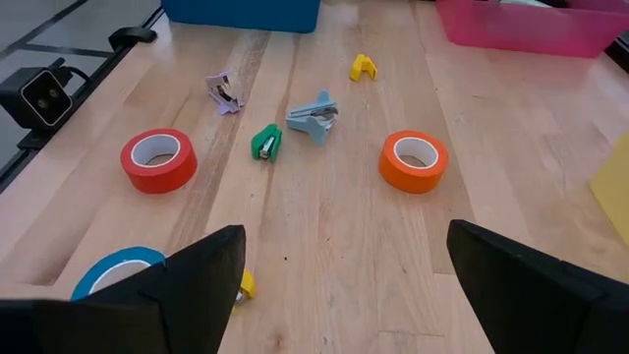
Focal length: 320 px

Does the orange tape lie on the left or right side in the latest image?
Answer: Right.
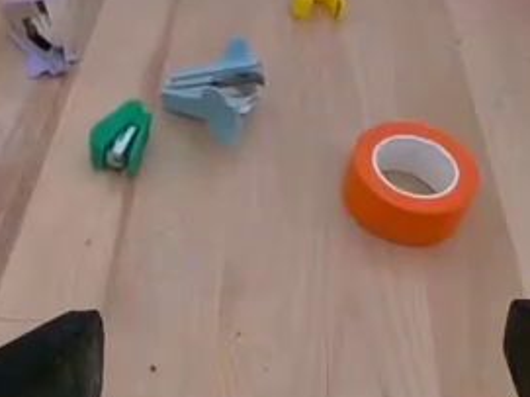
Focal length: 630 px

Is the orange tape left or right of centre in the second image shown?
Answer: Right.
